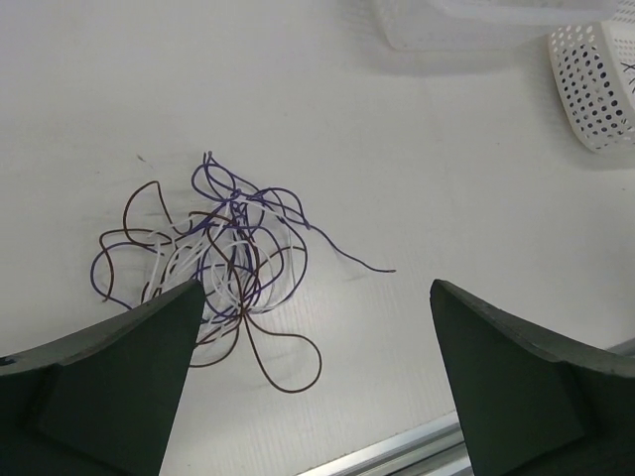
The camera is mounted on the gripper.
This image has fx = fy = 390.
estimated depth of point (300, 139):
36.1cm
point (514, 56) or point (323, 329) nearer camera:
point (323, 329)
depth difference (point (526, 25) farther than point (94, 303)):
11.3cm
depth at point (412, 115):
41.4cm
real distance point (526, 25) to point (412, 115):
14.2cm
d(point (578, 258), point (300, 139)):
36.3cm
